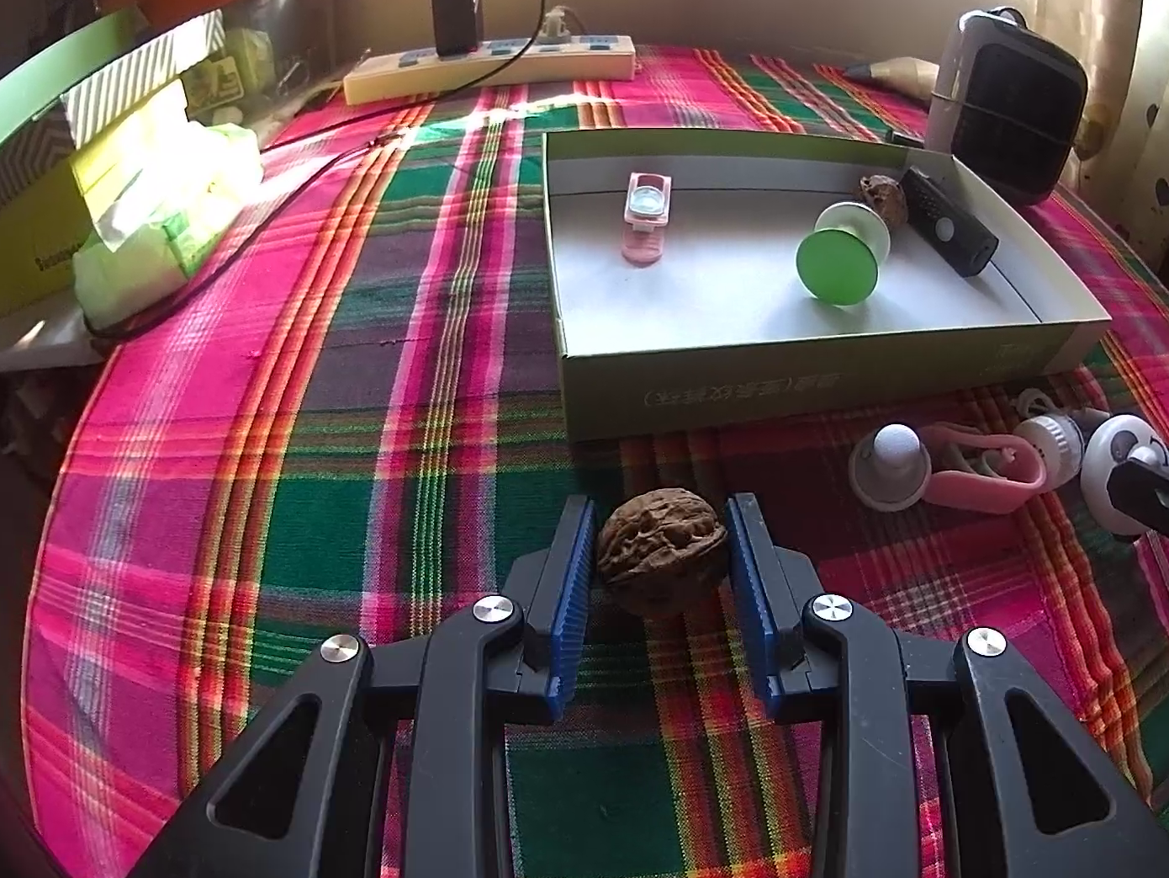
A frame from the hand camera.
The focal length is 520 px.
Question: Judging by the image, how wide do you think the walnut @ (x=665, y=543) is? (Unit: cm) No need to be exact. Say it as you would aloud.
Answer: Three centimetres.

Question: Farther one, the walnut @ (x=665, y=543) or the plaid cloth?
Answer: The plaid cloth.

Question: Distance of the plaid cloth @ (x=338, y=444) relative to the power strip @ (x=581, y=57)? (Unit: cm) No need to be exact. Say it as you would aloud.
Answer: Thirty-five centimetres.

